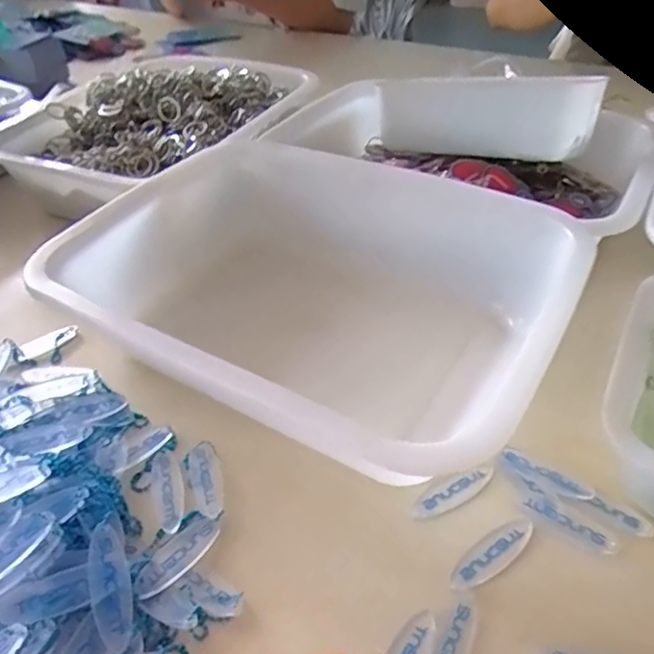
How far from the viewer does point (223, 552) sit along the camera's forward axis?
310 millimetres

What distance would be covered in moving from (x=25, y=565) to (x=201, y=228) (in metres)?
0.298

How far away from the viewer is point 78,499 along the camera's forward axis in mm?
294

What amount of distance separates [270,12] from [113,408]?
113.4 centimetres

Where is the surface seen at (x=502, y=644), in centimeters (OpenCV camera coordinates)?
(8.2, 14.8, 26.8)

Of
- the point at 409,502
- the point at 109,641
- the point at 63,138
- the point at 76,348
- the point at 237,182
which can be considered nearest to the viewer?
the point at 109,641

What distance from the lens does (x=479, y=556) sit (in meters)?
0.300

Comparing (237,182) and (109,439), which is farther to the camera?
(237,182)

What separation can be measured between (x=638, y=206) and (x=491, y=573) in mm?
296

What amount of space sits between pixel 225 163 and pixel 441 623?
394 mm

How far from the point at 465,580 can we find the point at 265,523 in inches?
4.40

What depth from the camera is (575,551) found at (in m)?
0.303

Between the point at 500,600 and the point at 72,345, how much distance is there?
0.348 m

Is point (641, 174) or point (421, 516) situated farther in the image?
point (641, 174)

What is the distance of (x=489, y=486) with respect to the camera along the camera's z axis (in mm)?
334

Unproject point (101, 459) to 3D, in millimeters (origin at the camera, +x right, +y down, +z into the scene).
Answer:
(-135, 79, 343)

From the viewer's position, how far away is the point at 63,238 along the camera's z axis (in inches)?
16.48

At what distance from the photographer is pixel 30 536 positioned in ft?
0.909

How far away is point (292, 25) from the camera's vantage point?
1284 mm

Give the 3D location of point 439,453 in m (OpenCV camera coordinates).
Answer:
(0.052, 0.058, 0.265)

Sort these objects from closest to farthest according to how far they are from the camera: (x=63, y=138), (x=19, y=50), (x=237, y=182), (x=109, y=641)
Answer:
(x=109, y=641)
(x=237, y=182)
(x=63, y=138)
(x=19, y=50)

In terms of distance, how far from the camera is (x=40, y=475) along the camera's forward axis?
298 mm

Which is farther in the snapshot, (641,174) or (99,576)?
(641,174)
